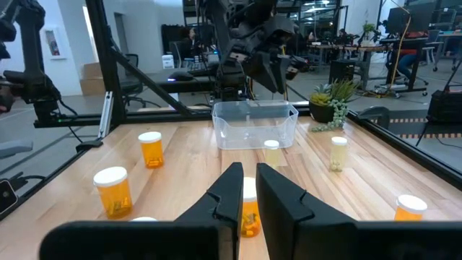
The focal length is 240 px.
Is the orange bottle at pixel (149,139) located left of the jaws in this frame?
Options: Yes | No

Yes

Which horizontal direction in the frame leads the round white cap at pixel (409,202) to the orange bottle?
Options: left | right

left

Against the orange bottle, is the round white cap at pixel (409,202) farther from or nearer to the camera? Reply farther or closer.
Options: farther | closer

closer

Down or up: in the picture, where is the orange bottle compared with the round white cap at pixel (409,202)?
Options: down | up

up

